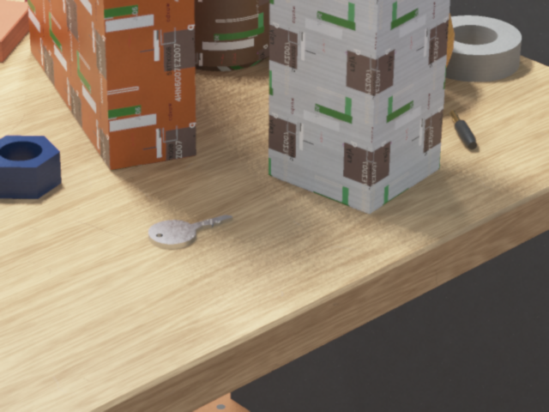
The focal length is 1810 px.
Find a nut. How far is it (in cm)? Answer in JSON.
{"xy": [28, 166], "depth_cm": 100.2}
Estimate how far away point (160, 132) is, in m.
1.042
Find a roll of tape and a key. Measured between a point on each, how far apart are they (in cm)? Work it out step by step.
Roll of tape: at (483, 50), depth ~ 114.7 cm
Key: at (180, 232), depth ~ 97.5 cm
Offset across the image ~ 21.5 cm
Depth offset = 114.7 - 97.5 = 17.2 cm
Distance = sqrt(offset across the image**2 + depth offset**2) = sqrt(21.5**2 + 17.2**2) = 27.5 cm
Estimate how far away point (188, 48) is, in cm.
102.3
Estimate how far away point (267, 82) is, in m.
1.146
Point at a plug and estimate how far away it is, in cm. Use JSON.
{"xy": [463, 131], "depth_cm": 107.3}
